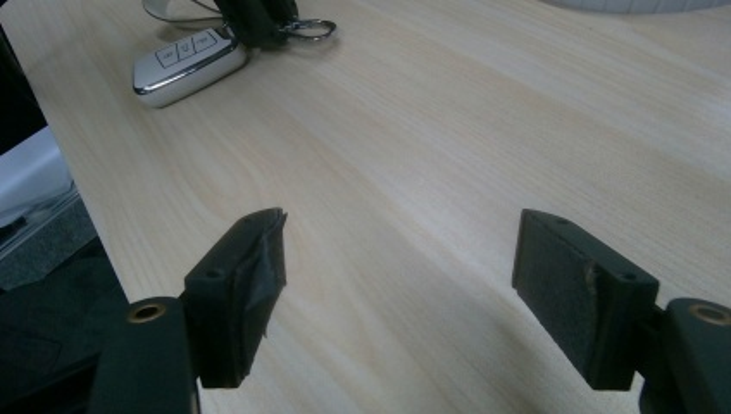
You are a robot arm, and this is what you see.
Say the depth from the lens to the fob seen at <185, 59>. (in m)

0.212 m

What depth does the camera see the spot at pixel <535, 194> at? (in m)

0.145 m

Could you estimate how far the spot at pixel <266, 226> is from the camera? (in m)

0.087 m

